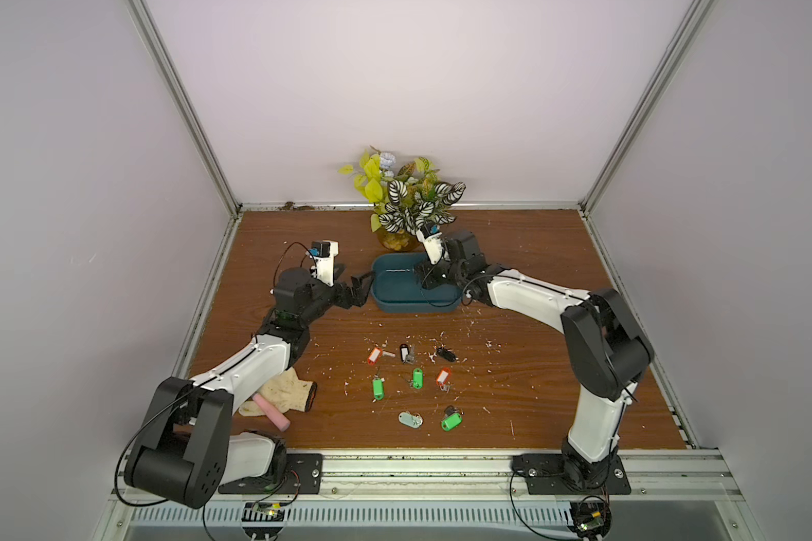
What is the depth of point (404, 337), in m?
0.945
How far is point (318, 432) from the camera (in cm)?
82.0
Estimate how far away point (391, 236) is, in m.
1.100
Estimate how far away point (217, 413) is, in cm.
43.5
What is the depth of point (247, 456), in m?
0.579
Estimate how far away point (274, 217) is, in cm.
126.3
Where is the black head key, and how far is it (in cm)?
(444, 353), 91.3 cm
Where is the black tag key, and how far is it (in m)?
(406, 356), 0.909 m
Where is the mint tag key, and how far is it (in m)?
(407, 418), 0.820 m
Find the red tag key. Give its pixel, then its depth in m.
(443, 379), 0.873 m
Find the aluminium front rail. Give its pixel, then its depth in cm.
(375, 477), 76.6 cm
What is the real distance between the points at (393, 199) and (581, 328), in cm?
51.7
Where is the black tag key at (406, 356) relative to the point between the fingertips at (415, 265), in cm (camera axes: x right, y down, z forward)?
-2.5, 22.1, -4.0
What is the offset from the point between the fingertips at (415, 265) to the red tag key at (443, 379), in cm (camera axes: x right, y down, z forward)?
6.0, 26.2, -7.7
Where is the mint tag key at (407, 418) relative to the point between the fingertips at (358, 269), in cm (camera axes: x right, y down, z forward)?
10.9, 32.5, -3.7
